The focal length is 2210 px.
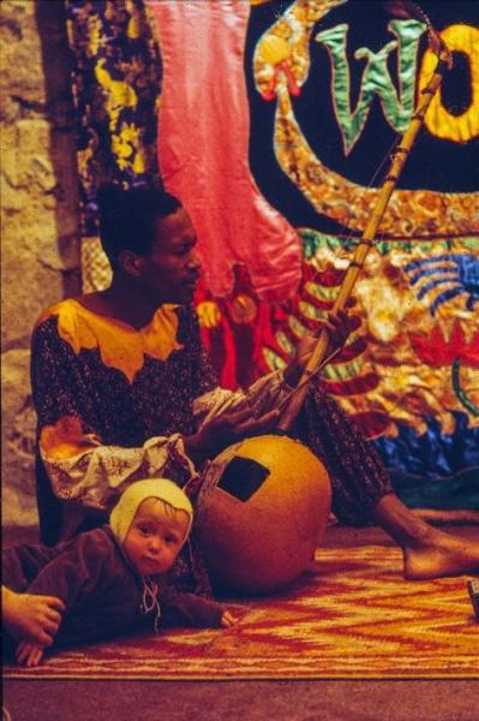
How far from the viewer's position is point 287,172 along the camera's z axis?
874 cm

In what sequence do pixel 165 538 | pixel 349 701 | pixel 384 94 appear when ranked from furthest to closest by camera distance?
pixel 384 94
pixel 165 538
pixel 349 701

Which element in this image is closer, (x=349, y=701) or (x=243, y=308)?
(x=349, y=701)

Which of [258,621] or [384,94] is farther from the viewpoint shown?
[384,94]

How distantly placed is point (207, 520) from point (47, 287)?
8.90ft

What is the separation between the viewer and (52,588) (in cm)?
579

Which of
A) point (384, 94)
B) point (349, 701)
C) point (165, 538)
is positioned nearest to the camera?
point (349, 701)

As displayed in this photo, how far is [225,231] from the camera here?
885cm

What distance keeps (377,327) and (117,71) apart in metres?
1.49

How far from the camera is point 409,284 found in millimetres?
8527

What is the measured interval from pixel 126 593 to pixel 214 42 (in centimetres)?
331

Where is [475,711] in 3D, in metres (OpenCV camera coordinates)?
(0.50, 0.75, 4.70)

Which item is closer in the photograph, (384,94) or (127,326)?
(127,326)

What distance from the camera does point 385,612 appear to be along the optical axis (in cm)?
630

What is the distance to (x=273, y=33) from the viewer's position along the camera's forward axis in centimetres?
865

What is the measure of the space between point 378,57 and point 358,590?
2446 millimetres

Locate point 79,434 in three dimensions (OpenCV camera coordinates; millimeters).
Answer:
(-469, 217, 6499)

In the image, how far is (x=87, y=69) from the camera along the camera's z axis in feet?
29.3

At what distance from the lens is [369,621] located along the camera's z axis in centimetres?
614

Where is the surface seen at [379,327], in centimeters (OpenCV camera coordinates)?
(55, -13, 861)

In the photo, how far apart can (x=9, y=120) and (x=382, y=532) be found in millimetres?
2368

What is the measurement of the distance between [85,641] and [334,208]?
9.88 feet

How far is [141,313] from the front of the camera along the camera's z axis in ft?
23.0
